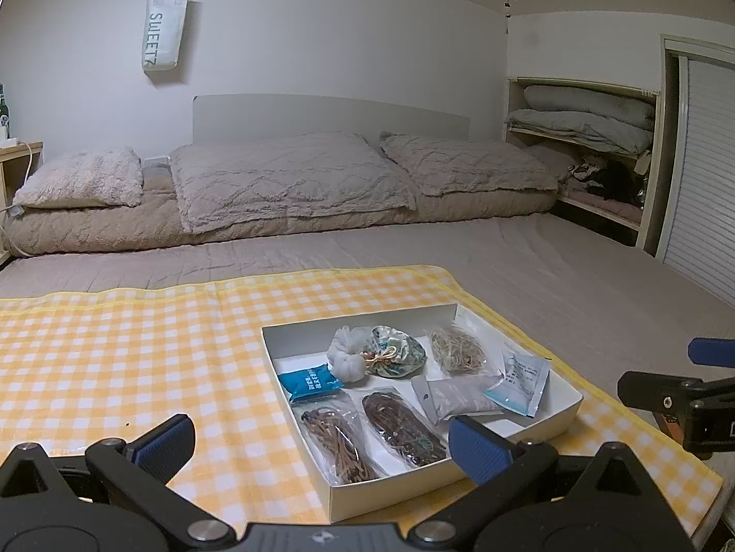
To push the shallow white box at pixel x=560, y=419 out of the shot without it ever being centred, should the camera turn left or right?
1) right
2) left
2
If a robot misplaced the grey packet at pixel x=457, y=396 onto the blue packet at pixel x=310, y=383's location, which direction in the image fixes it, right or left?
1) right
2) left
1
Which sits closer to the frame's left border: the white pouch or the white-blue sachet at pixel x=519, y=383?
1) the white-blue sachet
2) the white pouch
2
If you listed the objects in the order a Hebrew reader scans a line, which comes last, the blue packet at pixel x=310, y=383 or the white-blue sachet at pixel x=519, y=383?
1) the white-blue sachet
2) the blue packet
2
